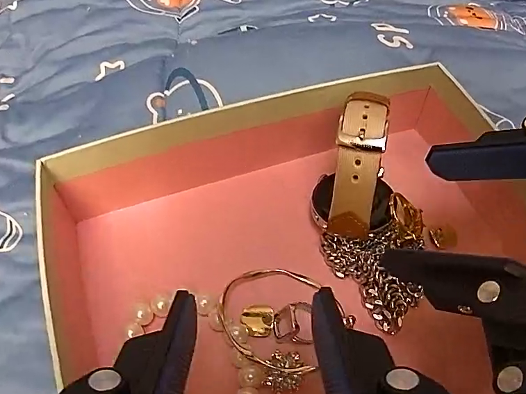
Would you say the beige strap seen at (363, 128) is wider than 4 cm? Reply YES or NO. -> NO.
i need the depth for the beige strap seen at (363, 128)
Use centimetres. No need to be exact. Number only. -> 16
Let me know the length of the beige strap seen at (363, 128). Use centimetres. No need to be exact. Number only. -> 6
